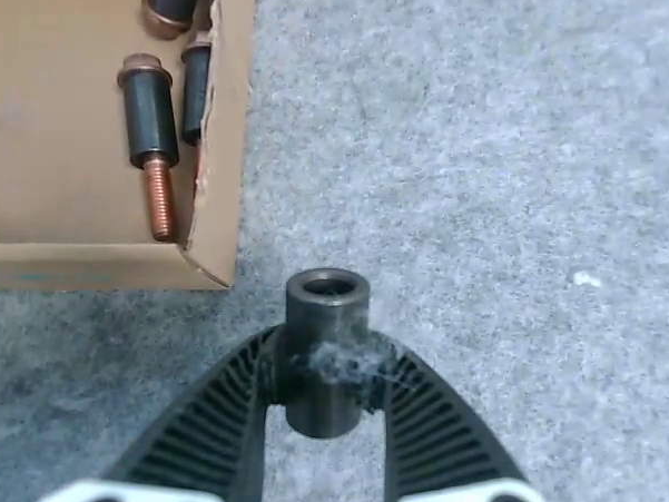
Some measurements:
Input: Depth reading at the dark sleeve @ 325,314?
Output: 10.5 centimetres
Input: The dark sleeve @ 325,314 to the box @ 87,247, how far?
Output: 8.1 centimetres
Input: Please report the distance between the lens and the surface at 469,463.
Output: 8.5 centimetres
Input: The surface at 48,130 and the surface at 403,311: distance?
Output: 16.6 centimetres
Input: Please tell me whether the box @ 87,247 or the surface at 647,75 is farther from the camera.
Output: the surface at 647,75
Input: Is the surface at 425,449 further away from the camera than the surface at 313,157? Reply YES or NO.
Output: NO
